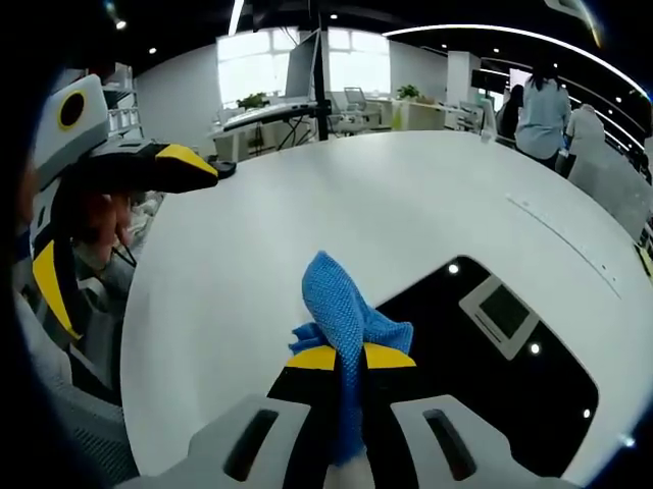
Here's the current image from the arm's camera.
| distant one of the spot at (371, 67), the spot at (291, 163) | the spot at (371, 67) |
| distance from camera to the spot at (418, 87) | 410.8 centimeters |
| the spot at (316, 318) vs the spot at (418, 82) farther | the spot at (418, 82) |
